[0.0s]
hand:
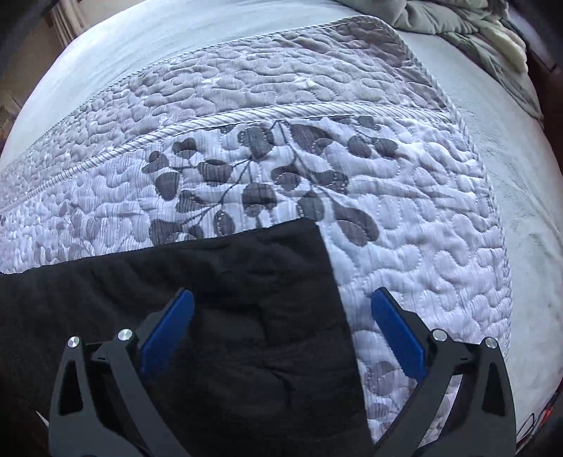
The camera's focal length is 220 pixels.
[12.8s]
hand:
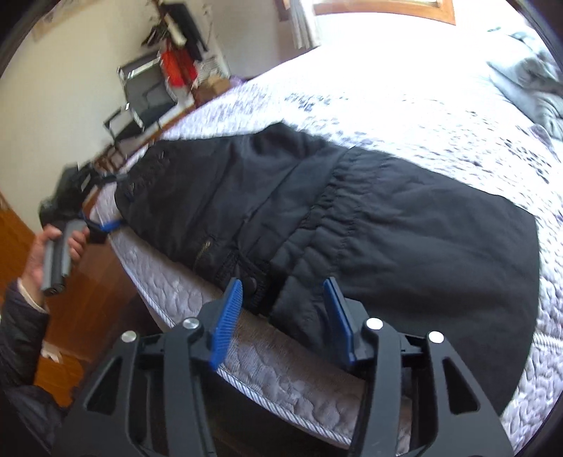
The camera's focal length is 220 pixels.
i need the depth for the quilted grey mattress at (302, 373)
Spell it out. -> sixteen centimetres
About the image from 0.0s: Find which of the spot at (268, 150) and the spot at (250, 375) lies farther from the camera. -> the spot at (268, 150)
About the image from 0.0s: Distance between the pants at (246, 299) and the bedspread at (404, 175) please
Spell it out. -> thirteen centimetres
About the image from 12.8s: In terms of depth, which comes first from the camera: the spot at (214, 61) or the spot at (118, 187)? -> the spot at (118, 187)
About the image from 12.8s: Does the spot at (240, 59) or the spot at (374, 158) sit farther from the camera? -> the spot at (240, 59)
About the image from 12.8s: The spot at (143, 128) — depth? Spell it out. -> one hundred twenty-eight centimetres
